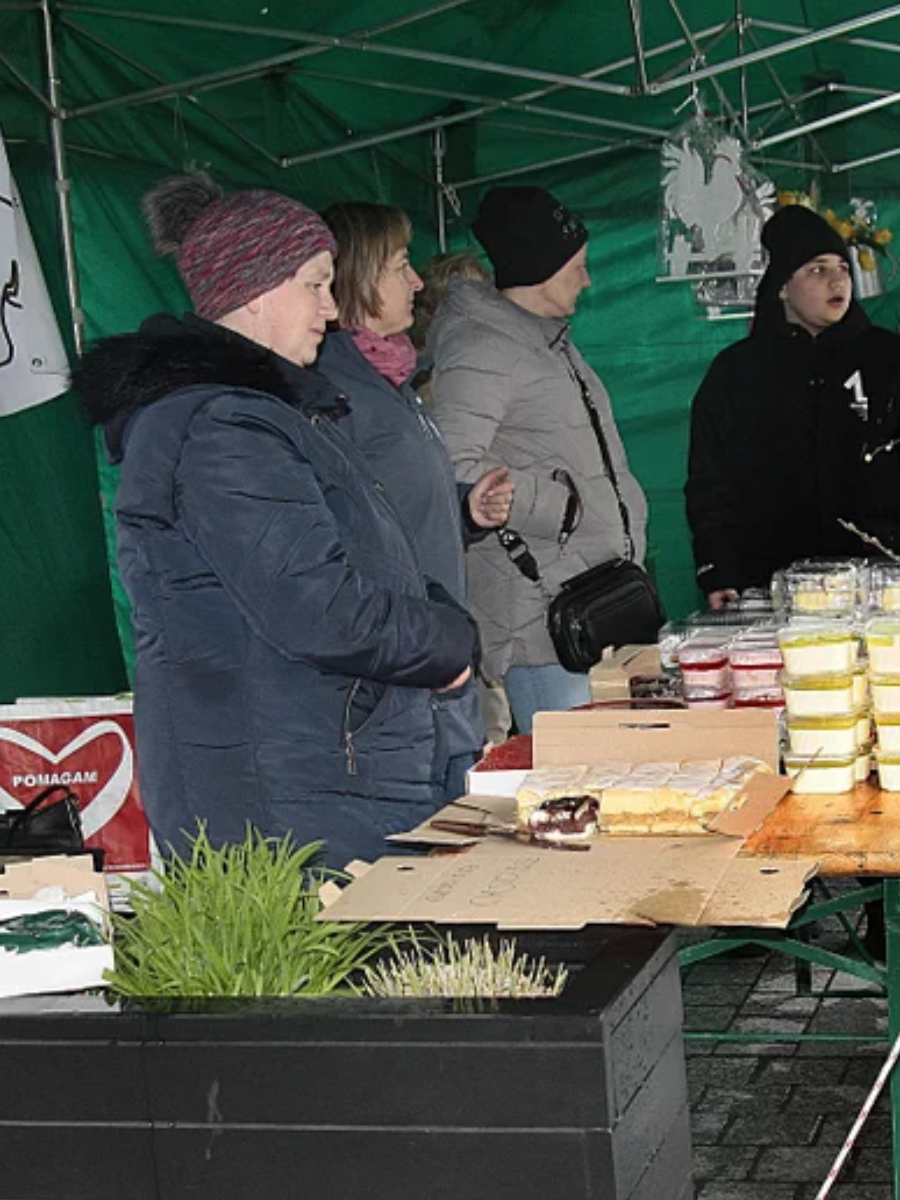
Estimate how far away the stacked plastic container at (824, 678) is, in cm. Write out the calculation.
Opposite edges: (818, 563), (830, 794)
Real span: about 38.6 cm
Span in pixels = sqrt((830 - 818)^2 + (794 - 563)^2) = 231 px
Focal length: about 2040 px
Distance = focal length * real span / span in pixels = 2040 * 38.6 / 231 = 340.9 cm
